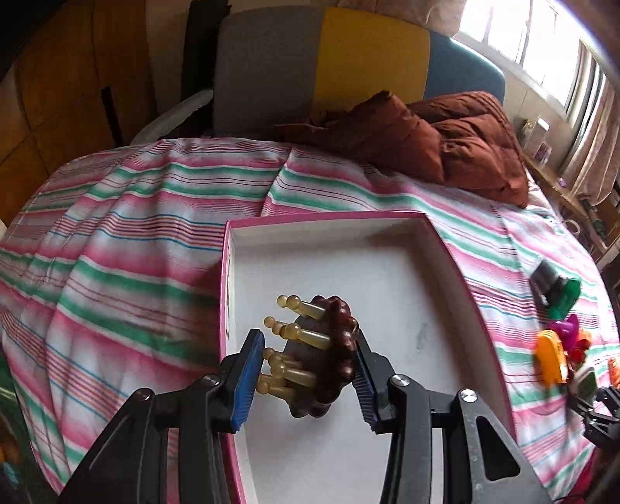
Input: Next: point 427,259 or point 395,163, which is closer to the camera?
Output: point 427,259
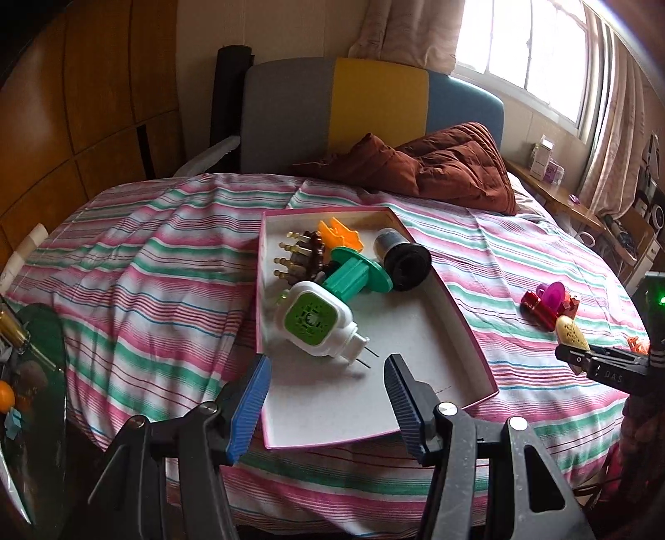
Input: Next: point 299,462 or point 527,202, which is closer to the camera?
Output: point 299,462
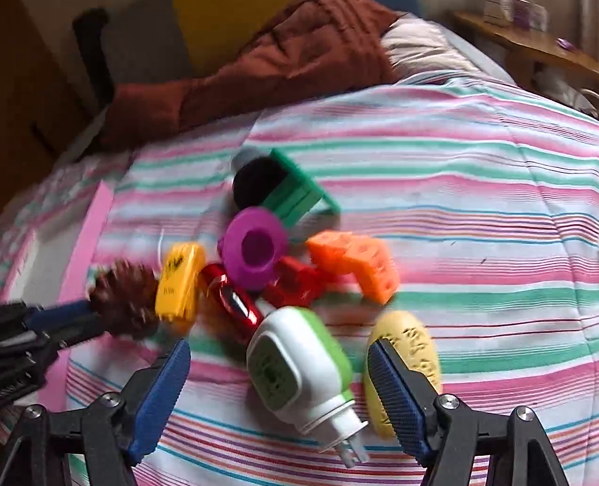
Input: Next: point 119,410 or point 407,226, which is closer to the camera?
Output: point 119,410
